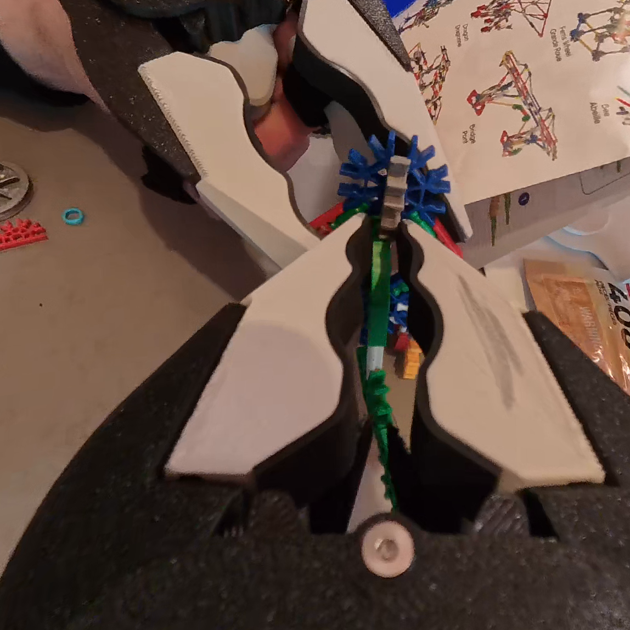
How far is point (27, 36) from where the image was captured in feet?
0.75

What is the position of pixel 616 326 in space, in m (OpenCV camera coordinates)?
(0.197, 0.007, 0.258)

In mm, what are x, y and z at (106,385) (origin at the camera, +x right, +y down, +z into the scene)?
(-93, 30, 234)

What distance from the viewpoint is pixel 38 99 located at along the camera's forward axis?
284mm

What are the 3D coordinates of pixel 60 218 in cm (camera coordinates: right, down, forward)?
(-13.2, -5.5, 26.2)

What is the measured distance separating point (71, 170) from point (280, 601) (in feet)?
0.92

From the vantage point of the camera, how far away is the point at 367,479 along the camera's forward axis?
0.23 metres

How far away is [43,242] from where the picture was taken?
256mm

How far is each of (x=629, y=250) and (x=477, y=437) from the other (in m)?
0.31

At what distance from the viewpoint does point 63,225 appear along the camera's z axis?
0.26m

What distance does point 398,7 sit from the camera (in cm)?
32.8

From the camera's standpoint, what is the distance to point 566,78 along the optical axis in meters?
0.14

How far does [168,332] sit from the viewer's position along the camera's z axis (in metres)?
0.25

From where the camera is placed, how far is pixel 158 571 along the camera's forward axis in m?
0.06
